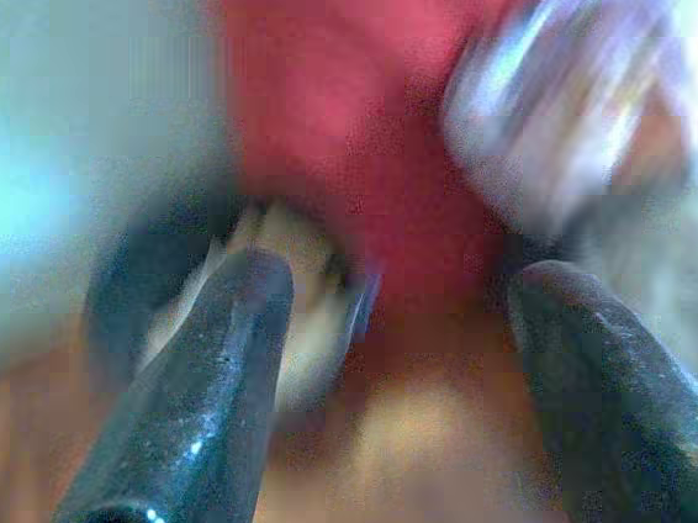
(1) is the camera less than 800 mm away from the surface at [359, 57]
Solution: Yes.
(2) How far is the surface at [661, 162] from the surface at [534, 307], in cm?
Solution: That's roughly 38.9 cm.
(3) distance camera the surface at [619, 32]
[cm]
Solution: It's about 40.8 cm away.
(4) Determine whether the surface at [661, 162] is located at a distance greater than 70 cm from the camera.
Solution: No.
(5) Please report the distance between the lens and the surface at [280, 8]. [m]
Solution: 0.391 m from the camera.
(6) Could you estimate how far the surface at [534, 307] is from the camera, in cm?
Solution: 9.1 cm from the camera.
